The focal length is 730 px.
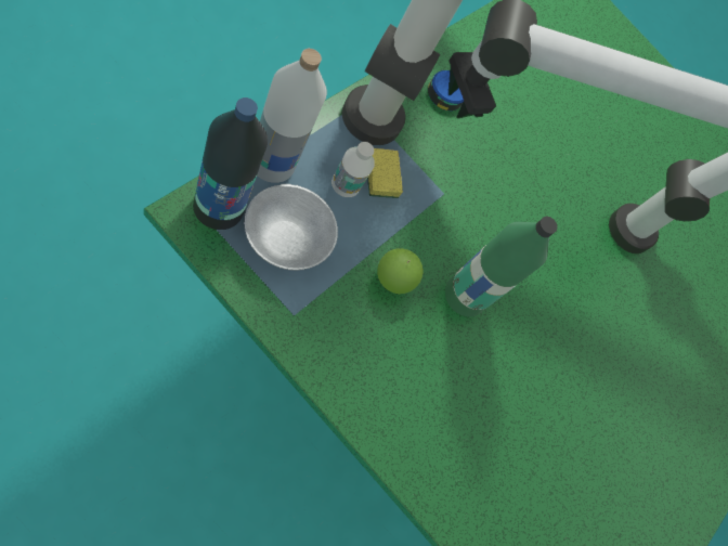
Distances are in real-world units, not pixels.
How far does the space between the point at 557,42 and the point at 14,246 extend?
4.697ft

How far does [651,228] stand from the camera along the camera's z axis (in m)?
1.503

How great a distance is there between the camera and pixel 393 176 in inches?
55.80

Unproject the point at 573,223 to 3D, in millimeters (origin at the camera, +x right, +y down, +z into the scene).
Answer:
(452, -106, 1548)

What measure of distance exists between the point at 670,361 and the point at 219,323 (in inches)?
44.81

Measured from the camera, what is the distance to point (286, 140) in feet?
4.046

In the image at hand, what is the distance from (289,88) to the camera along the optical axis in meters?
1.138

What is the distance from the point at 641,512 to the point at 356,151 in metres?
0.850

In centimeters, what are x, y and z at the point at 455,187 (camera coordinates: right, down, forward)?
(18.8, -17.5, 148.8)

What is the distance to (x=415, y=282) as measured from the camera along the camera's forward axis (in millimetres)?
1303

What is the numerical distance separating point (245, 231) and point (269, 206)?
6.2 centimetres

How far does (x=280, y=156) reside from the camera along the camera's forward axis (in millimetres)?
1279

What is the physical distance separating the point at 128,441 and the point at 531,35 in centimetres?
131.4

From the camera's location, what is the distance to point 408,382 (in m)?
1.290

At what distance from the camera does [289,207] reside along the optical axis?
1.336m

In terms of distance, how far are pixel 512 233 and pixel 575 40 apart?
0.337 meters

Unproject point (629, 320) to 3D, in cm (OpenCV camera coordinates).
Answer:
(55.6, 9.9, 149.4)

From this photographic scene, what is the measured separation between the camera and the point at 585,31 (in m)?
1.801
